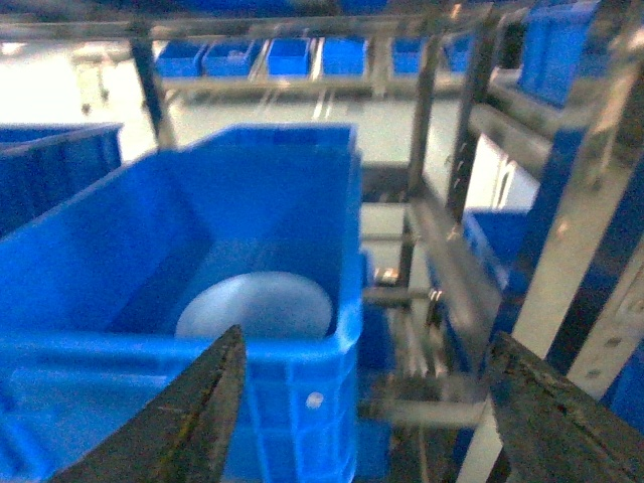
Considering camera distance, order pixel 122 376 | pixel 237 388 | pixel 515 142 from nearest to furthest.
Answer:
pixel 237 388
pixel 122 376
pixel 515 142

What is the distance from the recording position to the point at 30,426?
11.09 inches

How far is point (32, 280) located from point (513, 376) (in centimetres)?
43.9

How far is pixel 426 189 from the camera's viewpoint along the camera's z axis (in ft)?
3.216

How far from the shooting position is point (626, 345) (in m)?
0.379

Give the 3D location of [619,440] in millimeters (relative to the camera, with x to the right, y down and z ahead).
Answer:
(48, 31, 67)

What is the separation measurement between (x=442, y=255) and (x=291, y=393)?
1.743 feet

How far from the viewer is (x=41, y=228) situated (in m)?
0.395

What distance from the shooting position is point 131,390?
245mm

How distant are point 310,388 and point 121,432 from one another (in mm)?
191

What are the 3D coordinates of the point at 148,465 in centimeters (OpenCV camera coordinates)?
(-2.7, 3.2, 6.0)

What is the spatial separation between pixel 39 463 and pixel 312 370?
0.242 metres

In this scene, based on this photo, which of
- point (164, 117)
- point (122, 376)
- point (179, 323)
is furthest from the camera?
point (164, 117)

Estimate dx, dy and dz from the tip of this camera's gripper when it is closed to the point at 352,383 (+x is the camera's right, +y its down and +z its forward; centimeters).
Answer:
(0.7, 6.9, 17.9)

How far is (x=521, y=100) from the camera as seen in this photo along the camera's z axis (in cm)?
77.2

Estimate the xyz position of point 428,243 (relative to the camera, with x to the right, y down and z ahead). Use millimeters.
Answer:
(191, -17, 780)

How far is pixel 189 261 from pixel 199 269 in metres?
0.032

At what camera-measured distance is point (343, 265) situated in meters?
0.317

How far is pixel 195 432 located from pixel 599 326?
0.398 metres

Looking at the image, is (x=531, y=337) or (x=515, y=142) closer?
(x=531, y=337)

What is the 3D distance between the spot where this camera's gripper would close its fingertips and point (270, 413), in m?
0.187

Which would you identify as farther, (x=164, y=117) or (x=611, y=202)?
(x=164, y=117)

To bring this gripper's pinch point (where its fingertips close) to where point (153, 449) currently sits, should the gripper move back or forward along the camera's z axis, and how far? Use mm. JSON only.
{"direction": "back", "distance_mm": 39}

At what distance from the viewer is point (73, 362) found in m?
0.241

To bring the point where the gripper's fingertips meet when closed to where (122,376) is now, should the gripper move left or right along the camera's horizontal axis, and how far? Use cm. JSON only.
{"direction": "left", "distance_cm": 13.3}

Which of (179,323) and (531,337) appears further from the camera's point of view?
(179,323)

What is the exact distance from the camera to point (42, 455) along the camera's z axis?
305 mm
